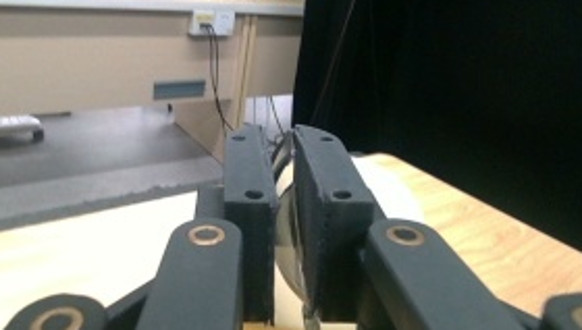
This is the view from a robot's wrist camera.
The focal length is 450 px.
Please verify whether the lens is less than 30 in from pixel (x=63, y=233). yes
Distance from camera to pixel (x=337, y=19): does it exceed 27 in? yes
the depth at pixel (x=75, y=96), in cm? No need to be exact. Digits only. 142
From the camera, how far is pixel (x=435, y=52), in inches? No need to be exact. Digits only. 61
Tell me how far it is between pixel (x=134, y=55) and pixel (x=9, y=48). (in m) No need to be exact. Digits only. 0.39
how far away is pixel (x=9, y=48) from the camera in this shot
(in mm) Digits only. 1233
